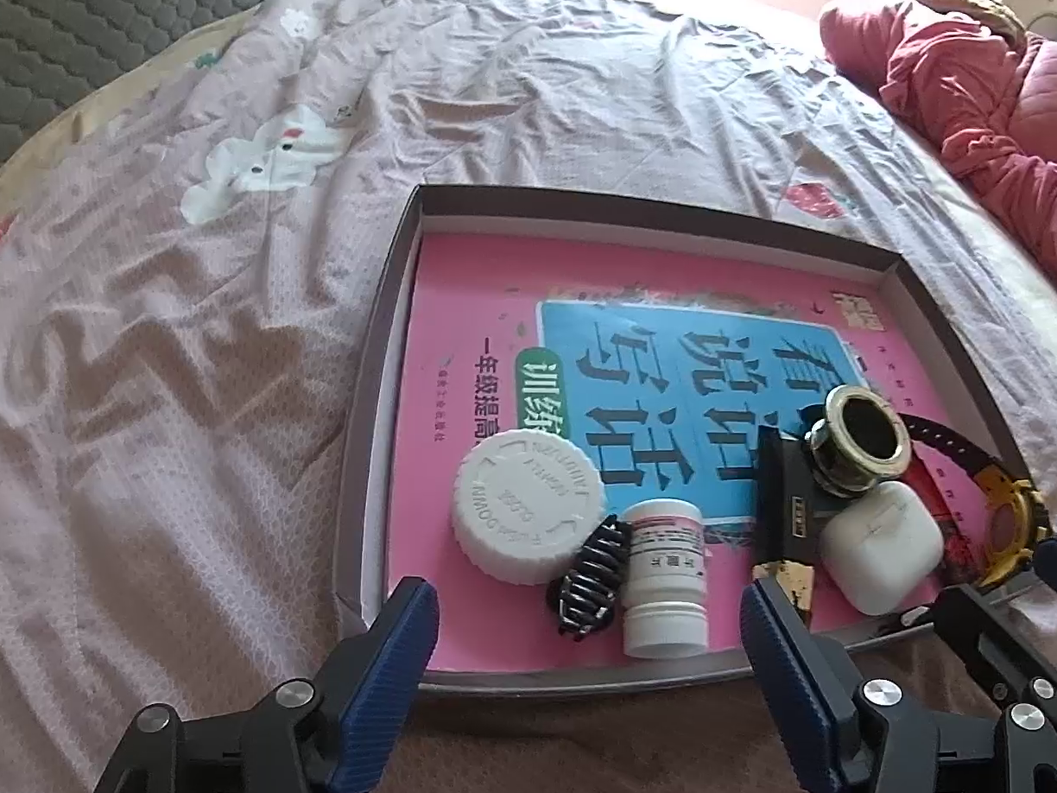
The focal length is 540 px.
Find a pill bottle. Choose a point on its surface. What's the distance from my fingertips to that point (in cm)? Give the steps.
Where the fingertips would meet: pixel (593, 585), depth ≈ 13.1 cm
Pill bottle: pixel (664, 580), depth ≈ 15.3 cm
Ahead = object depth - fingertip depth = 15.3 - 13.1 = 2.2 cm
Right of the fingertips ≈ 2.1 cm
Down from the fingertips ≈ 0.5 cm
Straight-line distance = √(ahead² + right² + down²) = √(2.2² + 2.1² + 0.5²) = 3.1 cm
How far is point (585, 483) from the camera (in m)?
0.174
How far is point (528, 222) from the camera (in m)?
0.261
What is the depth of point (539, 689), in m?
0.125
